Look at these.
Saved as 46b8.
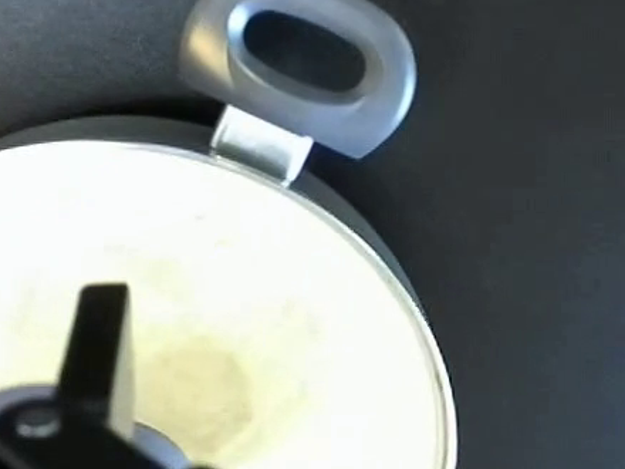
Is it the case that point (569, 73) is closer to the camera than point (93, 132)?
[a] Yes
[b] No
[b] No
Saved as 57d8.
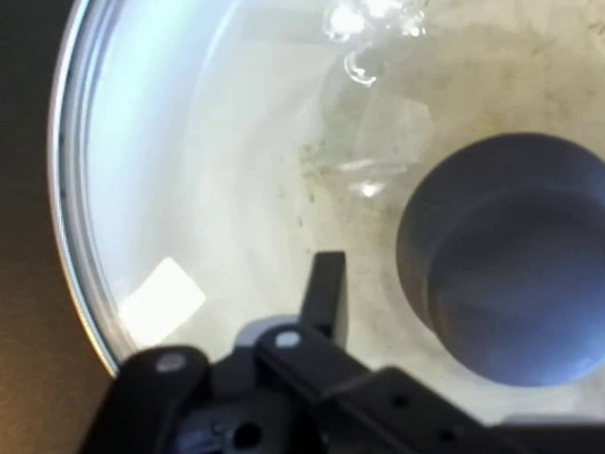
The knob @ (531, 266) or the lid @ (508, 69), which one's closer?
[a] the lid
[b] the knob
[b] the knob
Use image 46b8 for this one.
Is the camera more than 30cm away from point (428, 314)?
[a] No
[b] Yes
[b] Yes
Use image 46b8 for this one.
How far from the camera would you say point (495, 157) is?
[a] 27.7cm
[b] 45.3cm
[b] 45.3cm
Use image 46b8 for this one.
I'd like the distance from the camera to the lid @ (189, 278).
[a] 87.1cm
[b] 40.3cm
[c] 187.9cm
[b] 40.3cm
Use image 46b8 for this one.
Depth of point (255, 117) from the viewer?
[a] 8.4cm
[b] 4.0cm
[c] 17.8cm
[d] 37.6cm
[d] 37.6cm
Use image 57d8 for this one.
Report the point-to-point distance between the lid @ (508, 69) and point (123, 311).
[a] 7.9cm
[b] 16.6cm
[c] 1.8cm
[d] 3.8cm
[b] 16.6cm
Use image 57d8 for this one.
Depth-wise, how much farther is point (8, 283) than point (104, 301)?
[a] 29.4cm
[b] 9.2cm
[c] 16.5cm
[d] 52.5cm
[b] 9.2cm
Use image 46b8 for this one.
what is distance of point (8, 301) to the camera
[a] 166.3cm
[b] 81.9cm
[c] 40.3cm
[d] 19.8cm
[c] 40.3cm
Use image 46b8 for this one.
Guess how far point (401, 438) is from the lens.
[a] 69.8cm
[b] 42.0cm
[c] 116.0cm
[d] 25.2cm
[b] 42.0cm
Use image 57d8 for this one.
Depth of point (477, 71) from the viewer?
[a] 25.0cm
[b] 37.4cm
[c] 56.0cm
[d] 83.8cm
[a] 25.0cm
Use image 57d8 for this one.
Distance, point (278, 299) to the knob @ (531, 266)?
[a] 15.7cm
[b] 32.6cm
[a] 15.7cm
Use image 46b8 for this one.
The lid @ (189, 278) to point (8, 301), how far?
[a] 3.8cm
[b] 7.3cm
[b] 7.3cm
